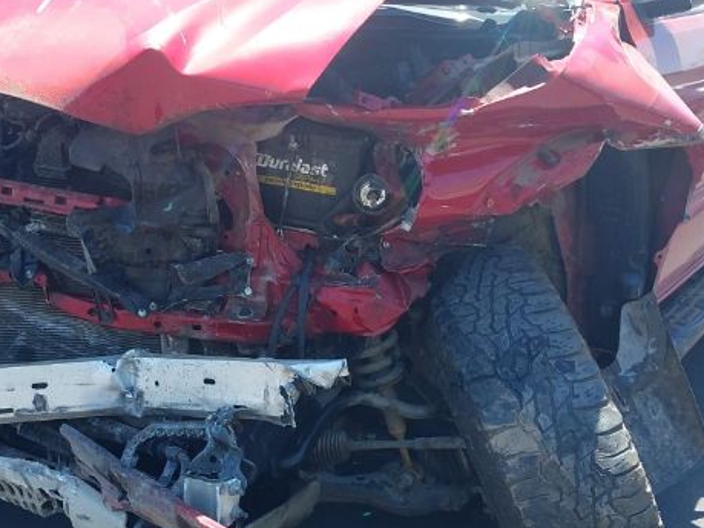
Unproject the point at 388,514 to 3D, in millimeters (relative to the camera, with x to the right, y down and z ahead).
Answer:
(119, 813, 3472)

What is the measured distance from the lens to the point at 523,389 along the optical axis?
2.74 m

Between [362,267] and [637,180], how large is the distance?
115cm

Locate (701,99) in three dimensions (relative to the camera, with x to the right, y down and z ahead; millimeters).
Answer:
(1184, -559, 3679)

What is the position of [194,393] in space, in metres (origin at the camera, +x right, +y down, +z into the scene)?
(-0.40, 0.33, 2.68)

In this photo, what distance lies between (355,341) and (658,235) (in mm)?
1187

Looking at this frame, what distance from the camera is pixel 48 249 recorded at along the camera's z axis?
285 cm

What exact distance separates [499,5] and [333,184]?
626 mm

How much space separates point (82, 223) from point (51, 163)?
284mm

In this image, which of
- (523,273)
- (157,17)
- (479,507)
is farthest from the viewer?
(479,507)

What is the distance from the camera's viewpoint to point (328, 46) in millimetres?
2287

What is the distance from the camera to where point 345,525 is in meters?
3.43

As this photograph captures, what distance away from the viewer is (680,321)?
4063 millimetres

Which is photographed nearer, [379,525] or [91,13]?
[91,13]

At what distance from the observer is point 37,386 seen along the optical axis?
2809mm

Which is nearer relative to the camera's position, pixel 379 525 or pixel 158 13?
pixel 158 13

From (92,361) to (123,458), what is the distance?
28 cm

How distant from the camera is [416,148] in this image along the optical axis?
8.42 feet

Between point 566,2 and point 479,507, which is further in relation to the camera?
point 479,507

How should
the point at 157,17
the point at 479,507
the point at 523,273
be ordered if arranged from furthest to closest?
the point at 479,507 → the point at 523,273 → the point at 157,17

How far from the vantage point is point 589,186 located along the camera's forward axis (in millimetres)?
3495

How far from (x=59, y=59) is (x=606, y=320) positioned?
195cm

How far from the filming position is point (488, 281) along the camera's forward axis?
2.88 meters
